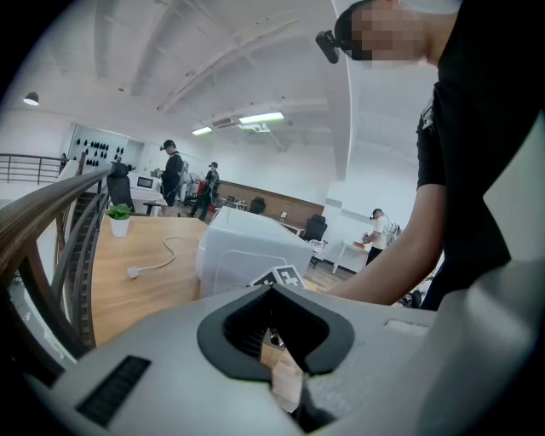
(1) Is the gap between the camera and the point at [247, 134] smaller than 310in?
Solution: yes
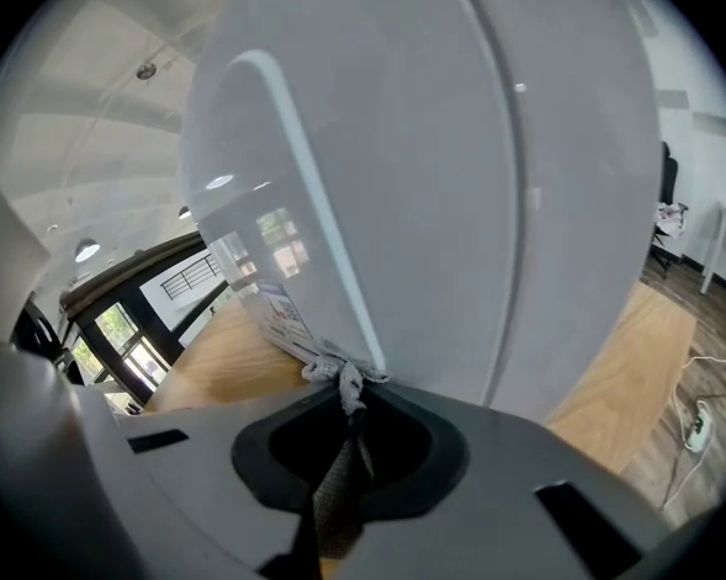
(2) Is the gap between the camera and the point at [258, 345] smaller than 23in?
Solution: yes
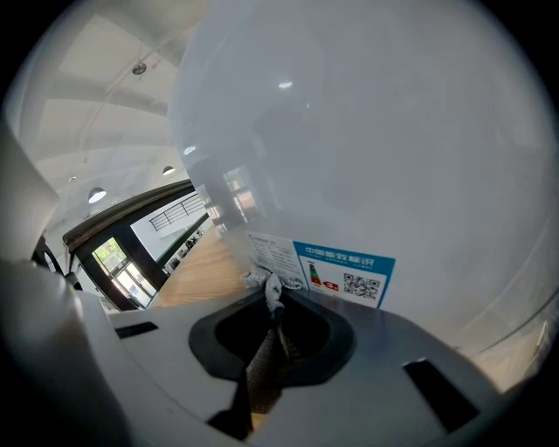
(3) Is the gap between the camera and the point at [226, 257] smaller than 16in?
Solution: yes
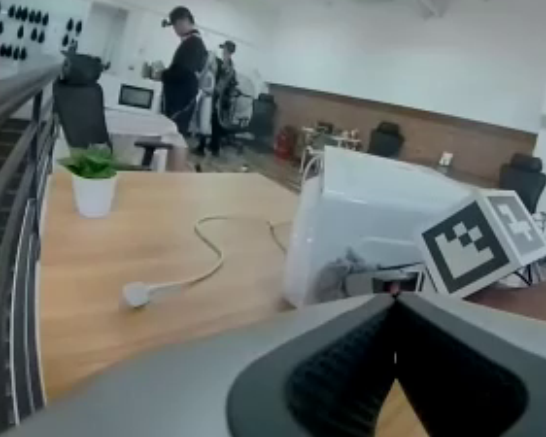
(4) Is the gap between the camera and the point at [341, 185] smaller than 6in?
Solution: no
